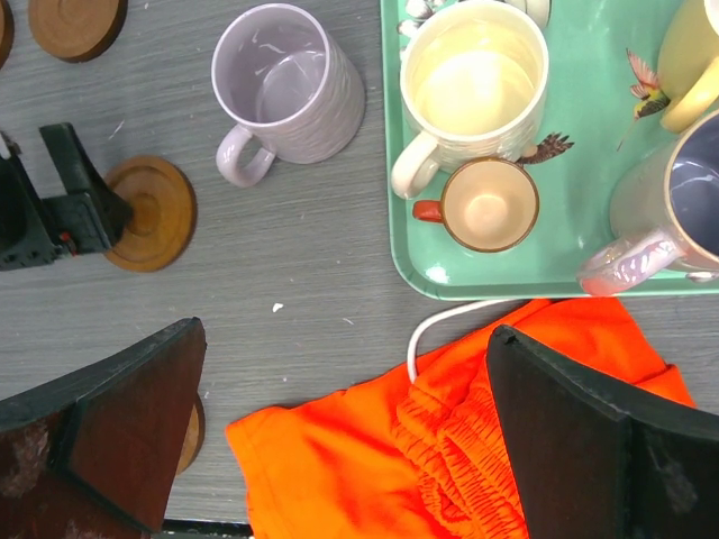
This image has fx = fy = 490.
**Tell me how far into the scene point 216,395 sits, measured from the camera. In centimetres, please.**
Point 216,395 sits about 43.6 cm away.

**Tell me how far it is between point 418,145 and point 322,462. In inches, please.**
Around 10.1 in, point to point.

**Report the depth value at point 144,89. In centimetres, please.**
Looks like 46.4 cm.

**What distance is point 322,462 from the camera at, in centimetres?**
Point 322,462 sits about 39.0 cm away.

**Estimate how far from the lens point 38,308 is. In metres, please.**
Roughly 0.486 m.

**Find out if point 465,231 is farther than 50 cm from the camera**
no

